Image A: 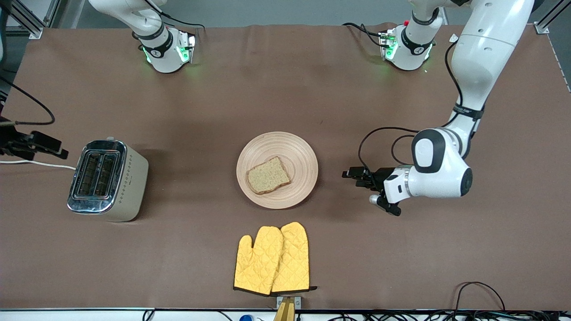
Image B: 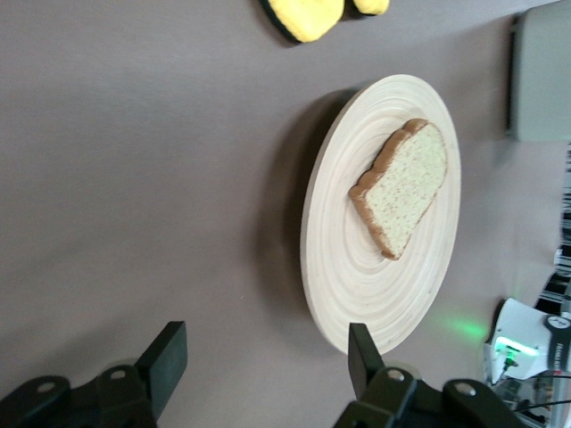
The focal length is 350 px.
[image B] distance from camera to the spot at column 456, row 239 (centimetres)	60
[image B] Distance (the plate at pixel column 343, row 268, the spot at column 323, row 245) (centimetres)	5
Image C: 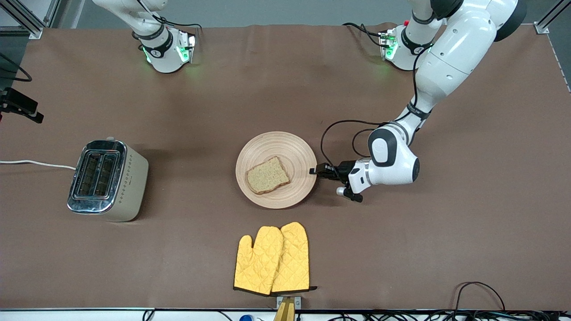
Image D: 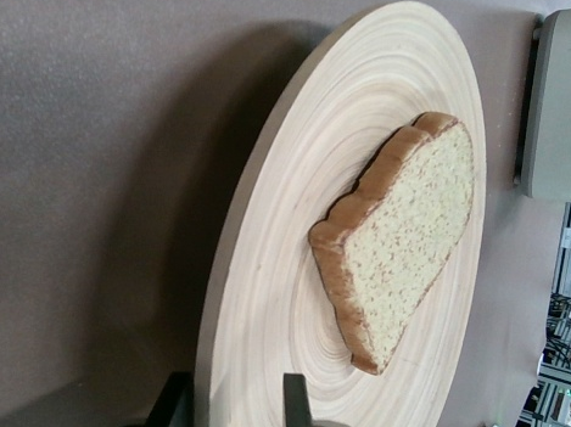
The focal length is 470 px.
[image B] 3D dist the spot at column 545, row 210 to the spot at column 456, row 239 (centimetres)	72
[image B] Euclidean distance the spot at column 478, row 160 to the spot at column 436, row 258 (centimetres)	26
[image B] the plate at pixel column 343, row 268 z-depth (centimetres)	35
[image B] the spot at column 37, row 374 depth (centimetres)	20
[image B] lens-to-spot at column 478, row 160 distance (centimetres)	62
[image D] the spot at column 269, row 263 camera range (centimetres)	19
